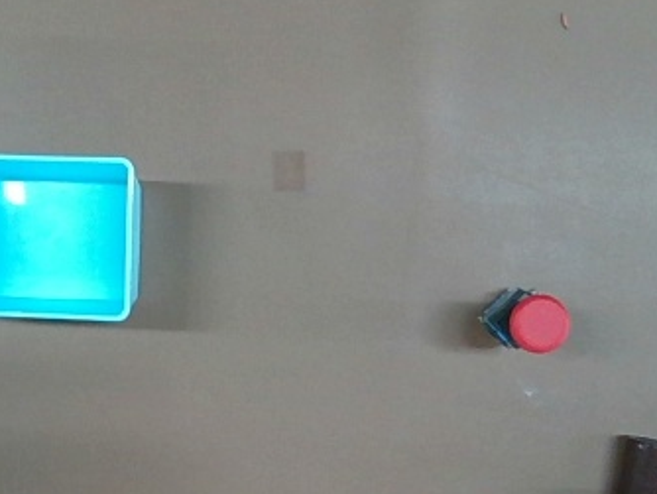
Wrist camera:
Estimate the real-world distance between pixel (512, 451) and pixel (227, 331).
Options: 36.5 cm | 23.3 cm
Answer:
23.3 cm
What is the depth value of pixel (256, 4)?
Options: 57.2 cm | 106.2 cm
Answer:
57.2 cm
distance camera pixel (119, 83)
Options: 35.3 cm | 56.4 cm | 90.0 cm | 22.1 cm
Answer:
56.4 cm
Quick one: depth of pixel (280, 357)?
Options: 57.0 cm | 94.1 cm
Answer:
57.0 cm
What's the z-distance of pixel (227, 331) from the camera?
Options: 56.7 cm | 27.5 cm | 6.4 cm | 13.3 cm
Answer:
56.7 cm
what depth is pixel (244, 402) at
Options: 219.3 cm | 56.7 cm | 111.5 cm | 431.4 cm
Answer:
56.7 cm
